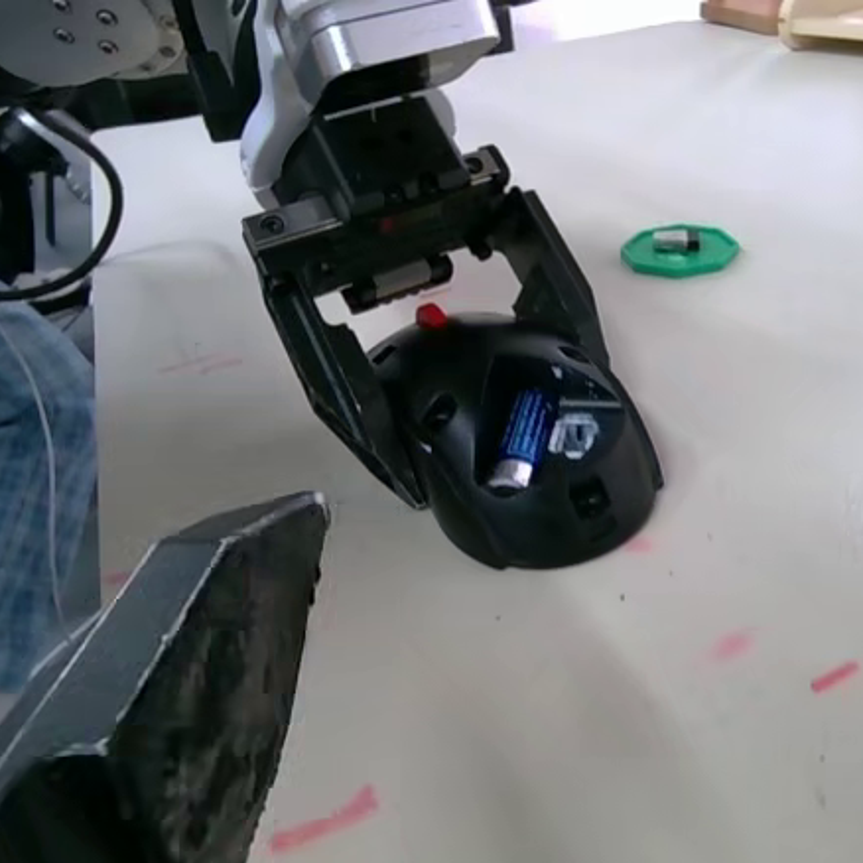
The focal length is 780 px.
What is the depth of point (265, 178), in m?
0.217
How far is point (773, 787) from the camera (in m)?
0.130
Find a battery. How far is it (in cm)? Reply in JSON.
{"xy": [532, 414], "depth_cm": 19.0}
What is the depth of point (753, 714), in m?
0.142
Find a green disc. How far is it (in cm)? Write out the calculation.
Pixel: (716, 251)
Edges: (621, 251), (739, 251)
Apparent span = 739 − 621 = 118 px
Real span ≈ 4.6 cm
Distance from the camera = focal length × real span / apparent span = 780 × 4.6 / 118 = 30.4 cm
